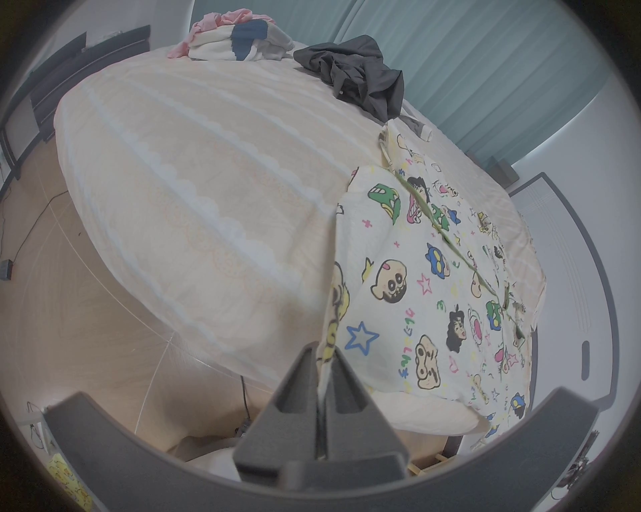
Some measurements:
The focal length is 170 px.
Camera distance of pixel x=187, y=204? (Unit: inches) Number only.
Answer:
4
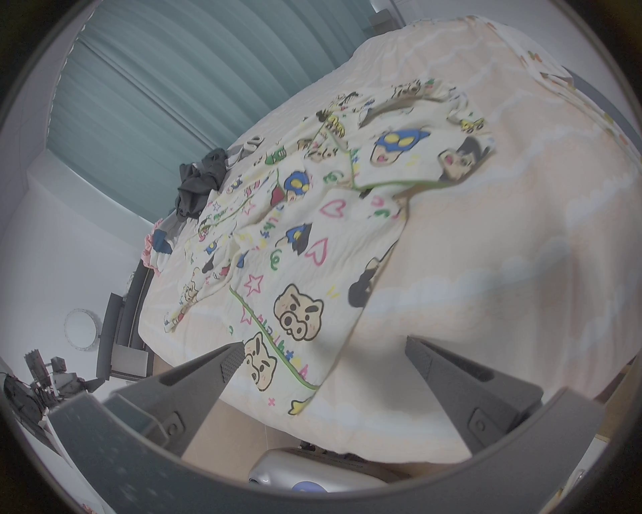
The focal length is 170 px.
Camera distance of pixel x=432, y=317? (Unit: inches) Number only.
Answer:
3
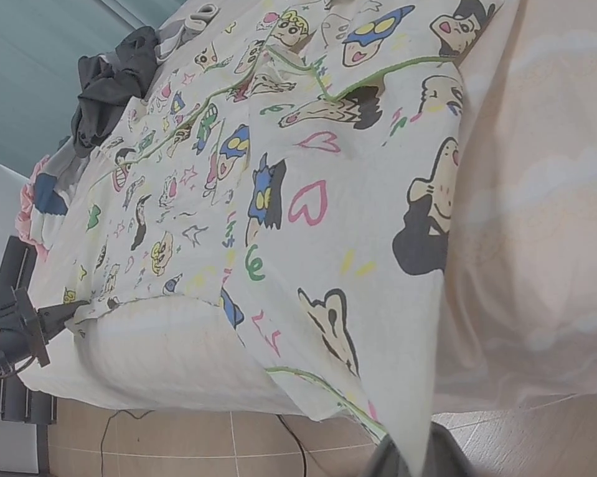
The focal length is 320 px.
Camera distance of pixel x=299, y=240? (Unit: inches) Number only.
Answer:
5
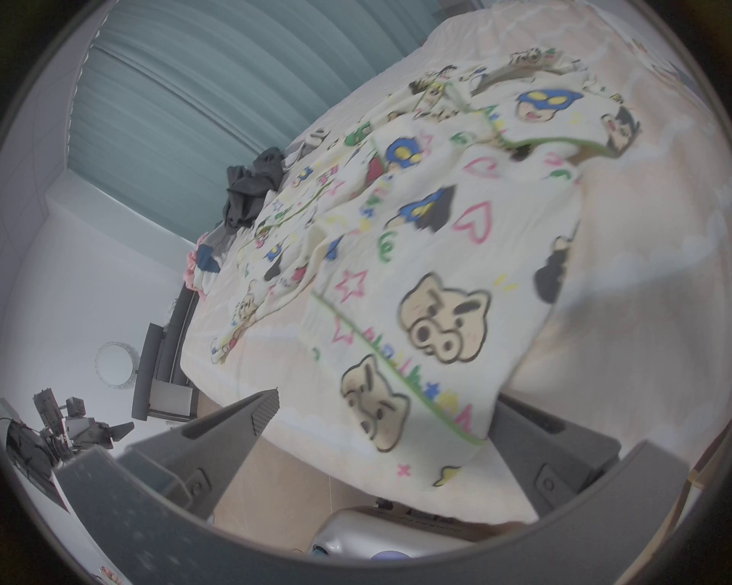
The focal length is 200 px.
Camera distance of pixel x=268, y=286? (Unit: inches) Number only.
Answer:
9
